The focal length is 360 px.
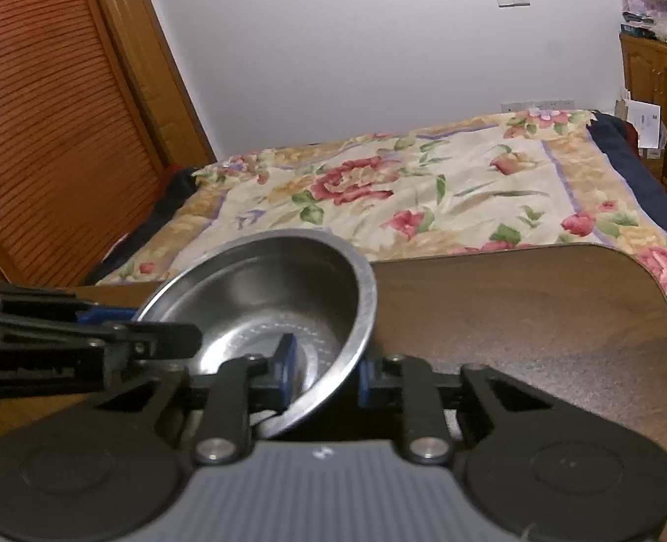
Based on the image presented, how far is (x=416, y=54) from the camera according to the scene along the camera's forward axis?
4.865 ft

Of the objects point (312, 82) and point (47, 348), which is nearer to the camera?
point (47, 348)

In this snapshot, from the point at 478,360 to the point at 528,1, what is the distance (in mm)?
1809

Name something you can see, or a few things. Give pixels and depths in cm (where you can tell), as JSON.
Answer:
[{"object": "slatted wooden door", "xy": [18, 106]}, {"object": "dark brown wooden table", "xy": [544, 328], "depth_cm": 14.2}]

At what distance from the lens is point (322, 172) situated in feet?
3.445

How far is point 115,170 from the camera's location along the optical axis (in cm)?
97.9

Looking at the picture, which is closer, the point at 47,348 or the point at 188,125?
the point at 47,348

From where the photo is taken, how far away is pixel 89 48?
0.809 m

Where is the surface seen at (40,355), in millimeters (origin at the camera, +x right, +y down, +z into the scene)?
(-98, 29, 91)

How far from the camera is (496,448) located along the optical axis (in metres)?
0.052

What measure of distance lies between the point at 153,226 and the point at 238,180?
1.047 ft

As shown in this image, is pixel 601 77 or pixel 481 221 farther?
pixel 601 77

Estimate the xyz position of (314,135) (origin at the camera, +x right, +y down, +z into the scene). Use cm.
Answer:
(-10.4, -73.9, 190.6)

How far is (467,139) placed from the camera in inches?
37.18

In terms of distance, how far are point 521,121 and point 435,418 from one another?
111.2 centimetres

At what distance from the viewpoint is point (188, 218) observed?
1008mm

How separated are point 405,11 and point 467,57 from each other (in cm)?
36.6

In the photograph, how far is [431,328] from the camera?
0.542 ft
